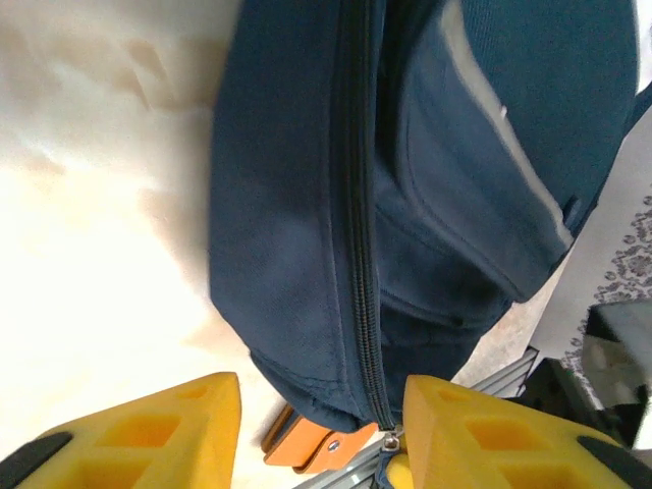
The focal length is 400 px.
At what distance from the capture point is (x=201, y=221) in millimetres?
167

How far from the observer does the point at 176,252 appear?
16.5cm

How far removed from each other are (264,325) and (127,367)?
0.242 feet

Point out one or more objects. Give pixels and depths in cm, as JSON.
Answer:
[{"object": "zipper track", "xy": [359, 255], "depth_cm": 11.4}]

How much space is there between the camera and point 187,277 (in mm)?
173

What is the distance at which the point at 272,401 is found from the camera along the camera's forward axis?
0.247m

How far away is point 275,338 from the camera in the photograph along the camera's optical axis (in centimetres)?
14.1

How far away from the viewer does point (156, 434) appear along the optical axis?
0.240ft

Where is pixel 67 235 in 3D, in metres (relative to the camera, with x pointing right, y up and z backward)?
(-0.086, 0.004, -0.135)

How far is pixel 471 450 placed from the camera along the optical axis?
0.060m

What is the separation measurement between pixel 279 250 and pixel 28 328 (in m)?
0.095

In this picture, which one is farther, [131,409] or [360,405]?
[360,405]

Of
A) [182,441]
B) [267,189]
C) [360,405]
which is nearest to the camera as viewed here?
[182,441]

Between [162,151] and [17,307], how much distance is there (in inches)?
2.83

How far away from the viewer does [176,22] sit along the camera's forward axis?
13.1 cm

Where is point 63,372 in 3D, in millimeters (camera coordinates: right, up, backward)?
(-99, -48, -153)

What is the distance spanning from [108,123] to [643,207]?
694 mm

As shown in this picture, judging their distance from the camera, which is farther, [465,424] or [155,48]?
[155,48]
